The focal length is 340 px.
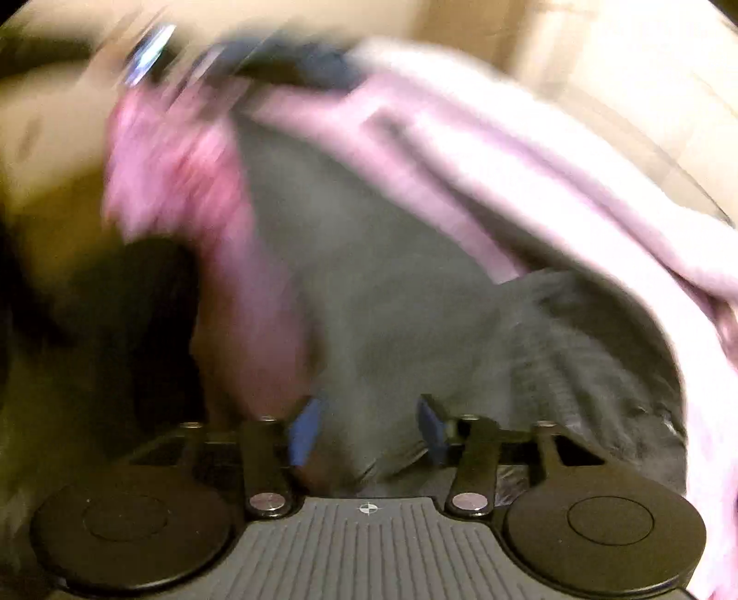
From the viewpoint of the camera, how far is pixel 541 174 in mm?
722

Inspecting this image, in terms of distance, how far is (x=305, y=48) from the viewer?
0.658 metres

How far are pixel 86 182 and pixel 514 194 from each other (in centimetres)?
158.0

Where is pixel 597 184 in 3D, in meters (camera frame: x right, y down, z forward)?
(0.601, -0.357, 0.698)

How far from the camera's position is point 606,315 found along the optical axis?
1.163 feet

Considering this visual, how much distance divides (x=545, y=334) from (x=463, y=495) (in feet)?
1.077

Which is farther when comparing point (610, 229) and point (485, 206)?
point (610, 229)

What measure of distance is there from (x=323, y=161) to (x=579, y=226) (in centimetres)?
52.4

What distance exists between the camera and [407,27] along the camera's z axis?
69.75 inches

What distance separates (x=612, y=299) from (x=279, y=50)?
2.807ft

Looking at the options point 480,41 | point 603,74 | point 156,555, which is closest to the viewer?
point 156,555

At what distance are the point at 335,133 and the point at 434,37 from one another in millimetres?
2042

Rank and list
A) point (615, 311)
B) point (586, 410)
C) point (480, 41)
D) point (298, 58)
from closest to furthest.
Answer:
point (586, 410) → point (615, 311) → point (298, 58) → point (480, 41)

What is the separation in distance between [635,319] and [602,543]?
0.429 m

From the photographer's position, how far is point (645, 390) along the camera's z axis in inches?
12.15

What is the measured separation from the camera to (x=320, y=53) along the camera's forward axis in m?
0.681

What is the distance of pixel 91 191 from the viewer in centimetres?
99.4

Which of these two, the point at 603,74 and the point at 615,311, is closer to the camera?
the point at 615,311

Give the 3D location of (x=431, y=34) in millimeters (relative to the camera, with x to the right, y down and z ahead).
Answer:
(447, -1959, 1720)

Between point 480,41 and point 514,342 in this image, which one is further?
point 480,41

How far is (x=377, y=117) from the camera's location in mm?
673

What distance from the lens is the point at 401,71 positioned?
89.3cm

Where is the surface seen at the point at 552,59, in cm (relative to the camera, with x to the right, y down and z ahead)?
(110.9, -155.9, 137.8)
